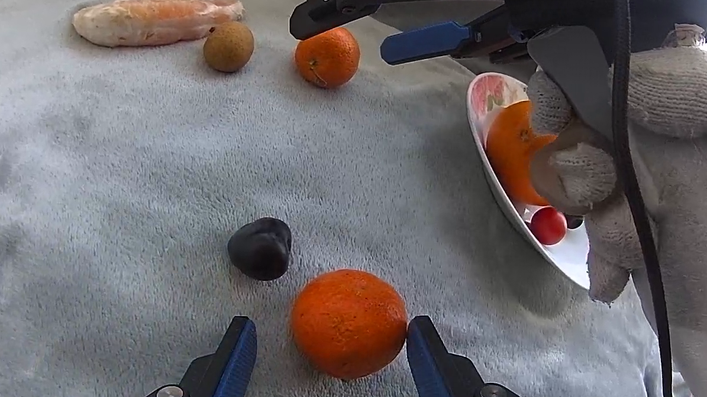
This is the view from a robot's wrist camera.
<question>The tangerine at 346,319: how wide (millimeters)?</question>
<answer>Probably around 39 mm.</answer>
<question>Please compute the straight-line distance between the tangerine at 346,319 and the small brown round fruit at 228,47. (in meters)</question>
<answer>~0.145 m</answer>
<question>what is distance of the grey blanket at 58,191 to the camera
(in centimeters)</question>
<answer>About 11.7 cm.</answer>
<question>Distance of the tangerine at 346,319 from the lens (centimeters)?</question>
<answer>The tangerine at 346,319 sits about 11.2 cm away.</answer>
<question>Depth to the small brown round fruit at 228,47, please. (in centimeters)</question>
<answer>Somewhere near 16.6 cm.</answer>
